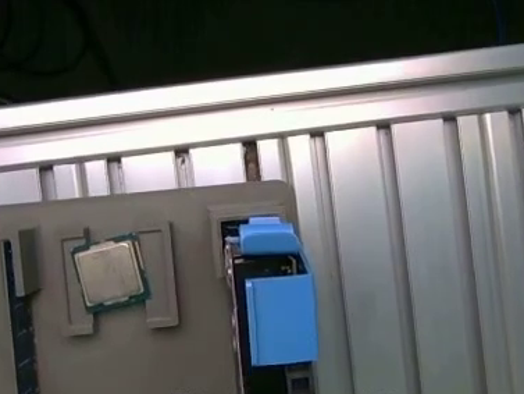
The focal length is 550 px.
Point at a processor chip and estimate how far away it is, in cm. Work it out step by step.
Position in the image: (110, 263)
Opposite edges: (104, 241), (117, 305)
Size in the image = √((117 − 104)² + (305 − 241)²) = 65 px
Real size ≈ 3.6 cm
Depth = focal length × real size / size in the image = 550 × 3.6 / 65 = 30.5 cm
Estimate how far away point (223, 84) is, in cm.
32.1
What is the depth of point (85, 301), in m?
0.30
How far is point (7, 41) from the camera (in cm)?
111.3
